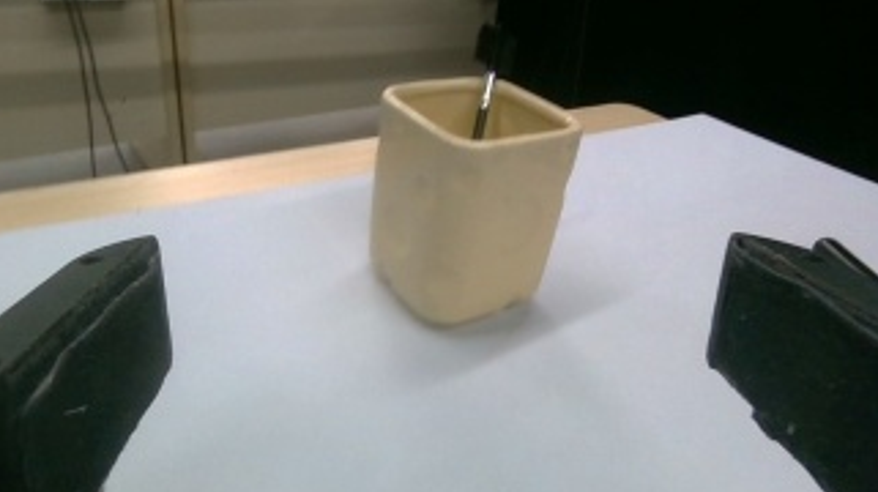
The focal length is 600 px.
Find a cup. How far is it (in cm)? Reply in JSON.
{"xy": [469, 203], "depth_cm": 26.9}
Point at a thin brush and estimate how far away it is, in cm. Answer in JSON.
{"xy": [488, 102], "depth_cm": 32.8}
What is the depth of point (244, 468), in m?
0.233
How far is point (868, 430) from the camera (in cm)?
6.7
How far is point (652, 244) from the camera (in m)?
0.406
